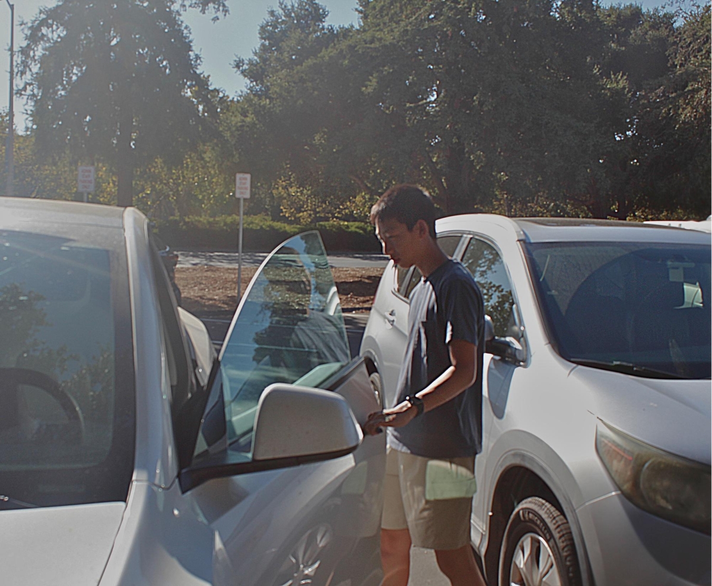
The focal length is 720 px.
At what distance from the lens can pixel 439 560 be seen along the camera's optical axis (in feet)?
8.80

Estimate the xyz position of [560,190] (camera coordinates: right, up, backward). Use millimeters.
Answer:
(6122, 3065, -21578)

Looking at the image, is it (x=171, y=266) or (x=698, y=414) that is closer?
(x=698, y=414)

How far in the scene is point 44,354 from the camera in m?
1.80

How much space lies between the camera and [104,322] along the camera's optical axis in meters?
1.81

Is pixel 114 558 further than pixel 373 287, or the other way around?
pixel 373 287

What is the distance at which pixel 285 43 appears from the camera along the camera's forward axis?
26.9 meters

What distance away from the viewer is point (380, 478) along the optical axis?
8.14ft

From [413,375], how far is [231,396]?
3.02ft

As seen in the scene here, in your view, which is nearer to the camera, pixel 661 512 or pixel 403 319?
pixel 661 512

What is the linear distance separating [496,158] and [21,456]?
1971 cm

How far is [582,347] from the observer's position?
3.07m

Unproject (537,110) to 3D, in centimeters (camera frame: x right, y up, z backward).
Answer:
(499, 503, -1988)

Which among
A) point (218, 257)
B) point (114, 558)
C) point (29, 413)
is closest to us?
point (114, 558)

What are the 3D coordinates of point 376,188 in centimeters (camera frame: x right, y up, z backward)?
(68, 347, -2400)

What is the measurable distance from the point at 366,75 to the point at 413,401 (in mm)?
20208

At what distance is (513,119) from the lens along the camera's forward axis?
19766 mm

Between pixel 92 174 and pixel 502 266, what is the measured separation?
12.7m

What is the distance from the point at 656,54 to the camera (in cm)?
2897

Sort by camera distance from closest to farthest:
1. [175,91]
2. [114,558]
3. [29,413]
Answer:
[114,558] < [29,413] < [175,91]

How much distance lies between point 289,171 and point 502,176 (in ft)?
24.2

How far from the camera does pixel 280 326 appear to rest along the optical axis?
221 cm

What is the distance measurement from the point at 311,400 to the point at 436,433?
1066 mm
